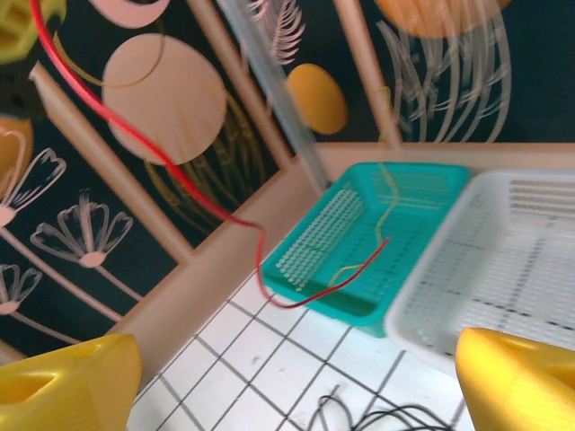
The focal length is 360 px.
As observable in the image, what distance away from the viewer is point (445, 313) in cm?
51.5

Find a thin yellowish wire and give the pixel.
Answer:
(391,208)

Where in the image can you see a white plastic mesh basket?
(503, 260)

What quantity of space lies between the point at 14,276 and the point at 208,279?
37.2cm

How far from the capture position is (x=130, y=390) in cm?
9.0

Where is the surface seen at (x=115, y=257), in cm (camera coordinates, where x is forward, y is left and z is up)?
(70.1, 34.1, -7.5)

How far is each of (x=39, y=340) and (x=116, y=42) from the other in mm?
561

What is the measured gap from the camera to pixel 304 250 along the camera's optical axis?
0.703 metres

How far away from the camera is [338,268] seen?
2.323 feet

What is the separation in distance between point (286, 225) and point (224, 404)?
0.486m

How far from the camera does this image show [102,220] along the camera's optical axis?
2.219 feet

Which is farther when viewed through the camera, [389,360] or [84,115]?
[84,115]

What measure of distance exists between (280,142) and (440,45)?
44.8 cm

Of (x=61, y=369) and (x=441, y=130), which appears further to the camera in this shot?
(x=441, y=130)

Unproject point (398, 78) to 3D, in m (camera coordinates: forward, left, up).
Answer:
(0.649, -0.204, 0.259)

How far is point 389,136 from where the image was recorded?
0.759 metres

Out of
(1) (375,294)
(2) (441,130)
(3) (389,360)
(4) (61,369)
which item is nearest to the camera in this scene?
(4) (61,369)

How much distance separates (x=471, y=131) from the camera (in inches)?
24.64

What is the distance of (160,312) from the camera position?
2.542ft
